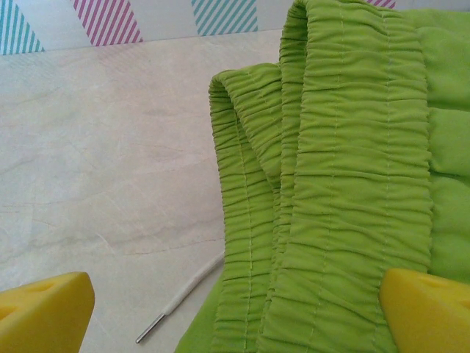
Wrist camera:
### The white drawstring at (181,296): how far in front of the fingers, along the direction the hand points? Answer in a sentence.
The approach-axis offset between the TCP and the white drawstring at (181,296) is 5.5 cm.

### lateral/vertical alignment correction for the white drawstring at (181,296)
Answer in a sentence.
The lateral and vertical move bringing the gripper in line with the white drawstring at (181,296) is 3.2 cm to the left and 6.8 cm down.

